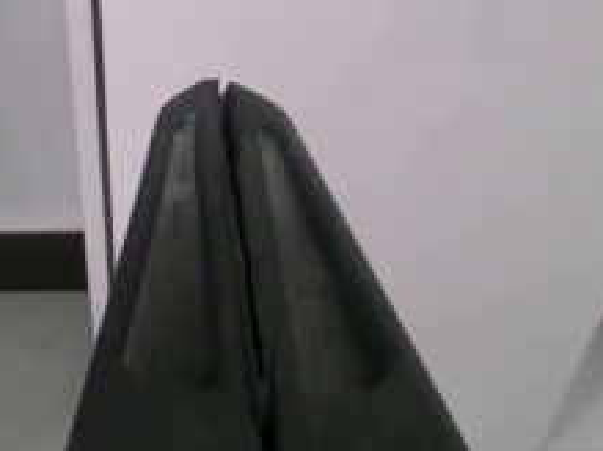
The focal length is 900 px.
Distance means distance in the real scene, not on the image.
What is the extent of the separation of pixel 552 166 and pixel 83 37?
0.193 m

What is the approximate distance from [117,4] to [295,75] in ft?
0.232

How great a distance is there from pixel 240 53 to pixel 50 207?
427mm

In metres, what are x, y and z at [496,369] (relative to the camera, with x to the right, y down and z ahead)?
(0.093, 0.070, 0.476)

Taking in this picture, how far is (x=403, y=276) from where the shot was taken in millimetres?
417

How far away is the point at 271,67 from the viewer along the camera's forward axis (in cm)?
32.6

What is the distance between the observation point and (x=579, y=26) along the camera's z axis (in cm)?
33.4

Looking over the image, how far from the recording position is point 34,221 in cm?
71.4

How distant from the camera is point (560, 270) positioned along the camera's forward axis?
1.403ft

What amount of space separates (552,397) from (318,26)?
0.269 m

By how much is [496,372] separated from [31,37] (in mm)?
357

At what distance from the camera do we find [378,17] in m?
0.318

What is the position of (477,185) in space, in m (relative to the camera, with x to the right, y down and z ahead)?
(0.069, -0.017, 0.384)

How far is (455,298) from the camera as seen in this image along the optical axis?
1.420 feet

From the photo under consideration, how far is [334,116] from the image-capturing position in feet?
1.136

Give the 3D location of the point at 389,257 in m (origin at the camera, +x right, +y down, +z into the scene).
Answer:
(0.036, 0.013, 0.407)

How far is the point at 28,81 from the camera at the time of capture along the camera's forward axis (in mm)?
616
